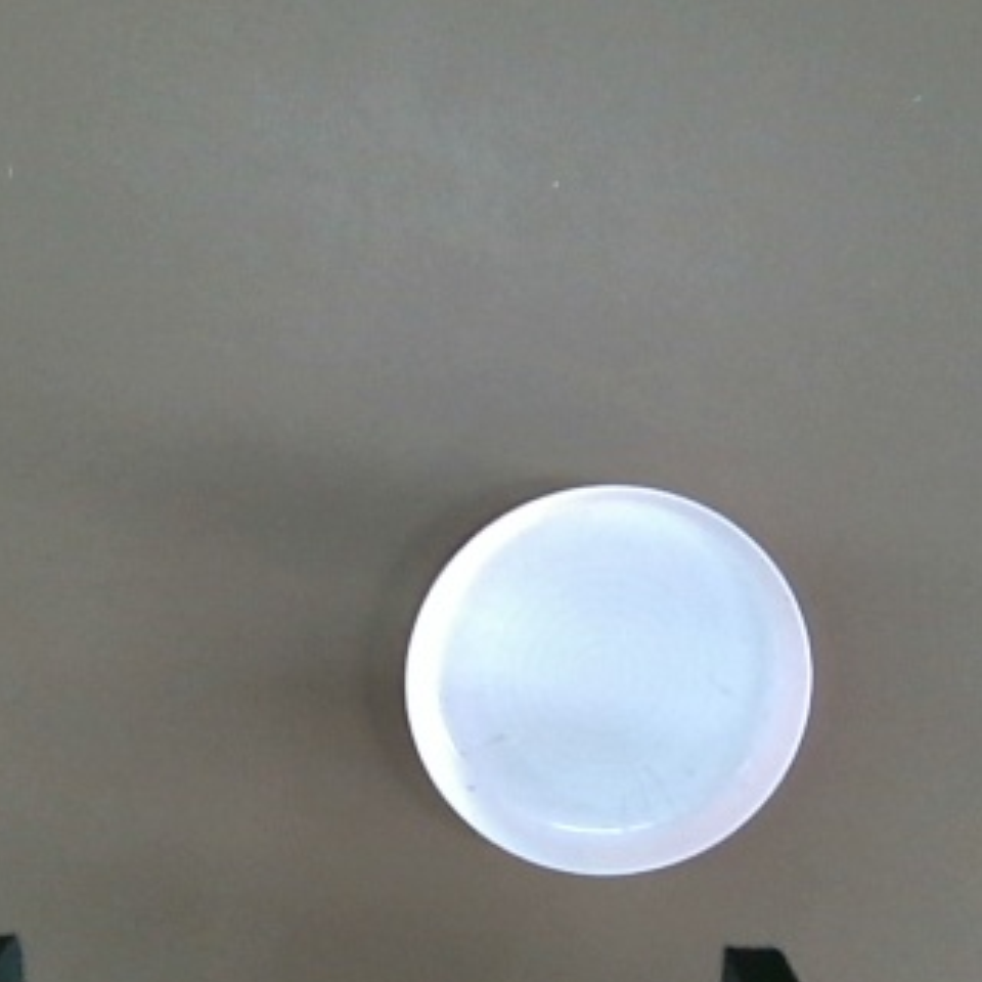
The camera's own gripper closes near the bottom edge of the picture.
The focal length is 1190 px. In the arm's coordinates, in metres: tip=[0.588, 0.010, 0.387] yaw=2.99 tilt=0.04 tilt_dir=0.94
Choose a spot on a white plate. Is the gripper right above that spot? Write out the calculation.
White plate: pixel (609, 676)
Spot straight below the gripper: (447, 540)
Offset right in the image ≈ 0.076 m
Offset up in the image ≈ -0.064 m
Image right, in the arm's axes = (cos(yaw), sin(yaw)) = (cos(2.99), sin(2.99)) = (-0.989, 0.151)
Image up, in the arm's axes = (-sin(yaw), cos(yaw)) = (-0.151, -0.989)
Move = offset right × image right + offset up × image up = 0.076 × (-0.989, 0.151) + (-0.064) × (-0.151, -0.989) = (-0.065, 0.075) m
Target = tip + move = (0.588, 0.010) + (-0.065, 0.075) = (0.523, 0.085) m
Distance to move = √((-0.065)² + 0.075²) = 0.099 m
Lined up (within 0.02 m)? 0.099 ≥ 0.02, so no
